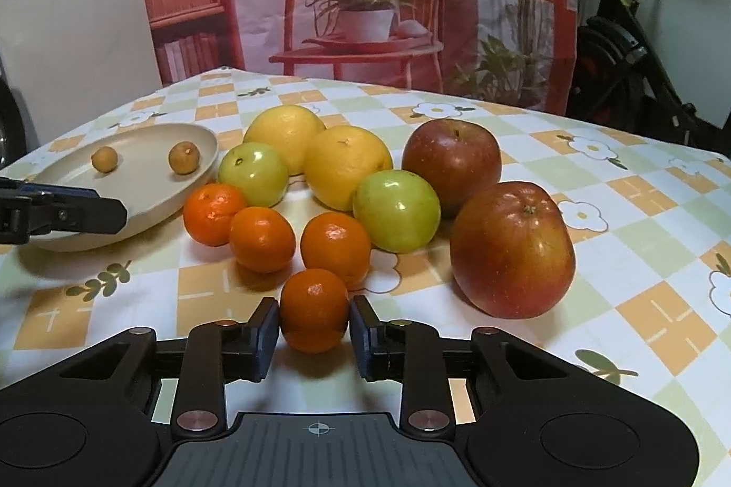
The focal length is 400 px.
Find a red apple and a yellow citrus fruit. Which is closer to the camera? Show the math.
Red apple: pixel (512, 254), depth ≈ 14.8 cm
Yellow citrus fruit: pixel (345, 155), depth ≈ 23.3 cm
Compare the depths: 14.8 < 23.3
Closer: red apple
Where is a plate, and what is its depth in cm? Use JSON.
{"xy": [143, 181], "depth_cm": 32.4}
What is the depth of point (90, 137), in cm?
46.1
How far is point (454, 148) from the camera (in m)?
0.220
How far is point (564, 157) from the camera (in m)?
0.309
